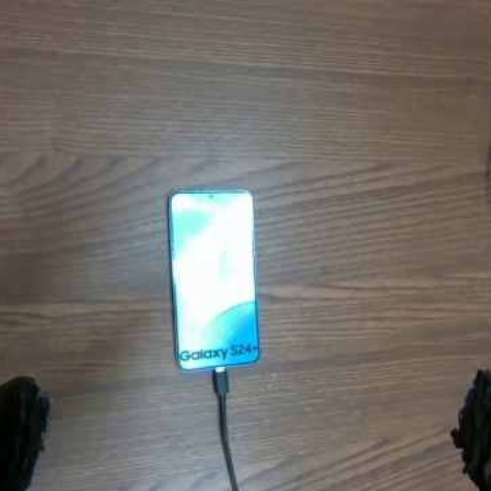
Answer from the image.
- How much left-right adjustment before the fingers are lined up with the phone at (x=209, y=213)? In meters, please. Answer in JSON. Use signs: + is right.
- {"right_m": -0.046}
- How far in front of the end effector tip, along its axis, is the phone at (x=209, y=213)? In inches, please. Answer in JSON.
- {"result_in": 11.8}
